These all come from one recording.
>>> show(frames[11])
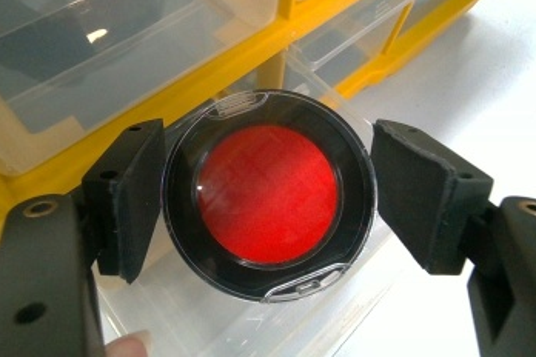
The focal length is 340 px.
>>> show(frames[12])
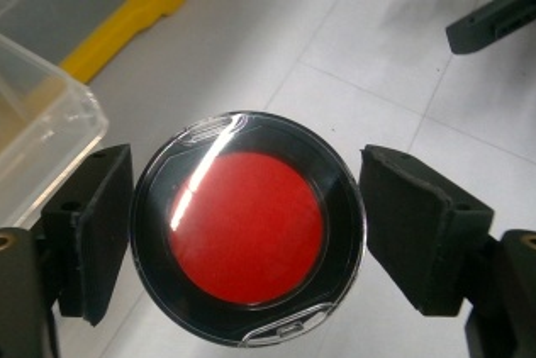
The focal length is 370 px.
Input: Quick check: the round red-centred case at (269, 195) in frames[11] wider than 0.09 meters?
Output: no
